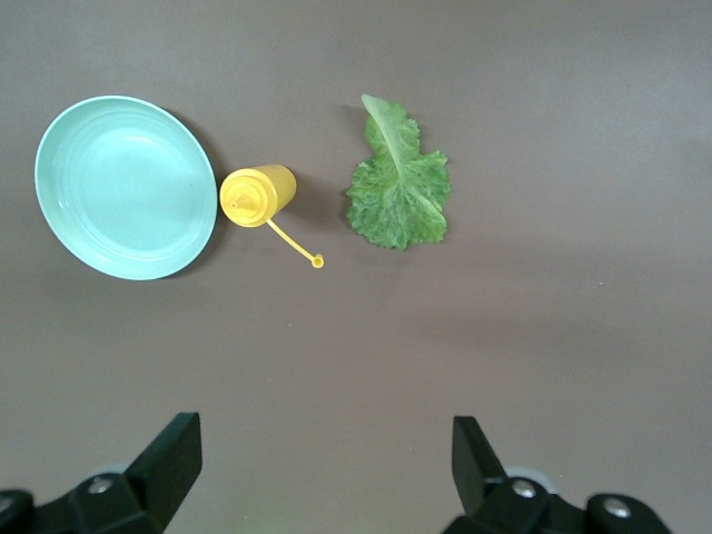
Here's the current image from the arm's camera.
- Depth of point (661, 247) from the viewer in meters? Tell me briefly.
- 0.502 meters from the camera.
- How much further from the lens than the ruffled green lettuce leaf located at (397, 196) is point (323, 392) in meters? Answer in a sentence.
- The gap is 0.092 meters.
- Need the farther of point (184, 488) and point (431, 102) from the camera. Answer in a sentence.
- Point (431, 102) lies farther out.
